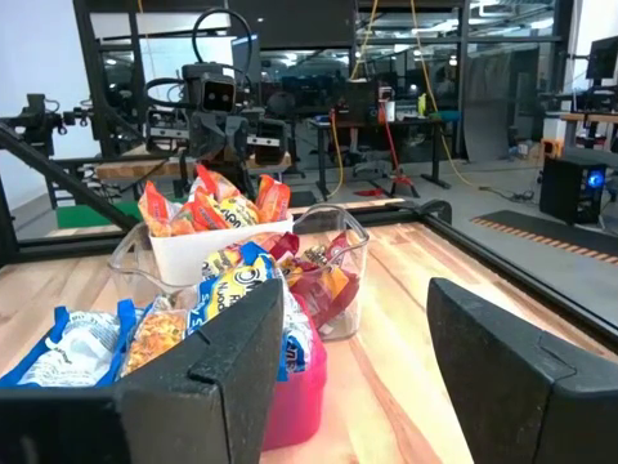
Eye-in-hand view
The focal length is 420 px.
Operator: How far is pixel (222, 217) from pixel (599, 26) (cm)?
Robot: 565
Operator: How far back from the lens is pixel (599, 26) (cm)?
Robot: 451
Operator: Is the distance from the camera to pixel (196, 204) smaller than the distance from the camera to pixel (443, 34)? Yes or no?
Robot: yes
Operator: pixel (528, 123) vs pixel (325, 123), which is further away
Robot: pixel (528, 123)
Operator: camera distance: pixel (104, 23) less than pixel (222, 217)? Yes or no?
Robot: no
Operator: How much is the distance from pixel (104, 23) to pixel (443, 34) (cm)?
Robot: 366
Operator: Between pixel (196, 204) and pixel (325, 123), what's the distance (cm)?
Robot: 406
